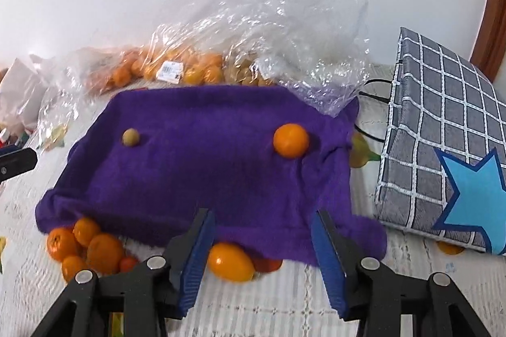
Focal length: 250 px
Query: What's the grasp width for the smooth orange fruit @ (291, 138)? Use a full sentence.
Result: Width-wise, the smooth orange fruit @ (291, 138) comes in at 4.0 centimeters.
Query: So how far away from us is the grey checked cushion @ (445, 105) in this picture? Use a full sentence.
Result: In camera coordinates, the grey checked cushion @ (445, 105) has a depth of 27.7 centimeters.
